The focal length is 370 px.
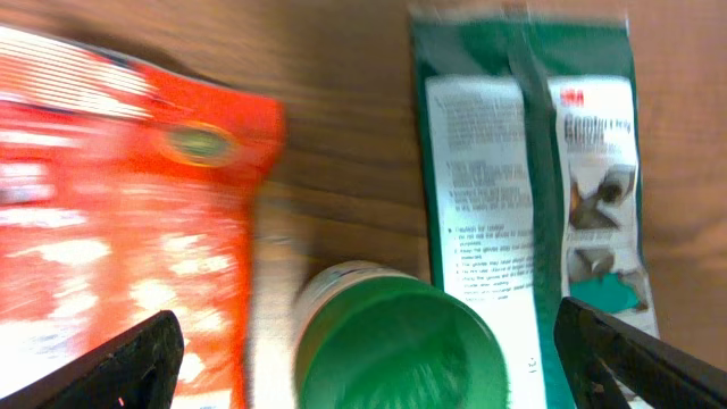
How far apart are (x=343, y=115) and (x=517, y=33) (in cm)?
11.6

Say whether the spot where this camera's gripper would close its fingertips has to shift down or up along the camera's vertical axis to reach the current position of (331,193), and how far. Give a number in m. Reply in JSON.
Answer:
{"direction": "up", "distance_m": 0.039}

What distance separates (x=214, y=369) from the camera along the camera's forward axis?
5.83 inches

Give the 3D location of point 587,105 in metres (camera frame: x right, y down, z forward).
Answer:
(0.129, -0.055, 0.207)

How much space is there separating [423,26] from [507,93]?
60 mm

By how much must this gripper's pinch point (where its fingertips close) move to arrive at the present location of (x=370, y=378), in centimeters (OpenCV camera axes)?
(0.3, 1.5, 0.9)

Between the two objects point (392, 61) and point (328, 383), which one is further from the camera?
point (392, 61)

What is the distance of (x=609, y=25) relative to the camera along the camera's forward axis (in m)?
0.231

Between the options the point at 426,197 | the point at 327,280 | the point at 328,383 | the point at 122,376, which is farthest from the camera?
the point at 426,197

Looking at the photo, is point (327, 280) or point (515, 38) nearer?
point (327, 280)

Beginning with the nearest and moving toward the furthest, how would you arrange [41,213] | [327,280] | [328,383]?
[328,383], [41,213], [327,280]

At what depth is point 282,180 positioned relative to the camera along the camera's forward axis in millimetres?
185

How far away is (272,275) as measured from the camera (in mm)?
181

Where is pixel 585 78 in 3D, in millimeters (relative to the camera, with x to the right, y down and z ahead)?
(130, -71, 210)

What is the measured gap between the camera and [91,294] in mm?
131

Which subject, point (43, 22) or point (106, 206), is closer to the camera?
point (106, 206)

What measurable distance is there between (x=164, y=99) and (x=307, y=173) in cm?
7.1

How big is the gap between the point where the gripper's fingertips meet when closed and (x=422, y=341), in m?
0.024

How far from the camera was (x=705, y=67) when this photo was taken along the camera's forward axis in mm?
248

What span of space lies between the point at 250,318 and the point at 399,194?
0.097m

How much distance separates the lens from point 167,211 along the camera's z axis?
0.141 meters

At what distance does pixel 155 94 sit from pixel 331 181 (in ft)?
0.287

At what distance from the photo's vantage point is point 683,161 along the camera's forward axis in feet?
0.782

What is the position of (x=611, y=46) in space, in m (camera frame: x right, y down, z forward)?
(0.154, -0.096, 0.223)

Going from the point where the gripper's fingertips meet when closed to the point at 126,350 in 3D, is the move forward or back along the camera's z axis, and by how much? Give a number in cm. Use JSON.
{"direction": "back", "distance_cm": 2.6}

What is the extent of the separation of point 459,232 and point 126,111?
0.161m

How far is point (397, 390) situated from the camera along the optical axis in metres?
0.105
